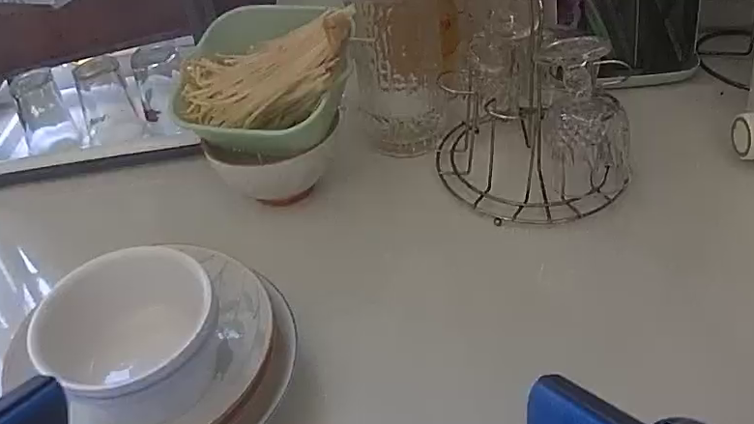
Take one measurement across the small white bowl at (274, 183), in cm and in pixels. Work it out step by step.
Physical size ≈ 9.1 cm
Edge pixels: (221, 178), (332, 156)
Size in the image = sqrt((332 - 221)^2 + (178 - 156)^2) = 113 px
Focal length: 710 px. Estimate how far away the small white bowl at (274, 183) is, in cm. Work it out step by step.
Depth = focal length * physical size / size in the image = 710 * 9.1 / 113 = 57.2 cm
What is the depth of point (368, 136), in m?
0.664
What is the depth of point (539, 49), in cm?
49.5
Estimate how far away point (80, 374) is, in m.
0.435
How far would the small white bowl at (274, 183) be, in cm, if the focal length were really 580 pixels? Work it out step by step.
Depth = focal length * physical size / size in the image = 580 * 9.1 / 113 = 46.7 cm
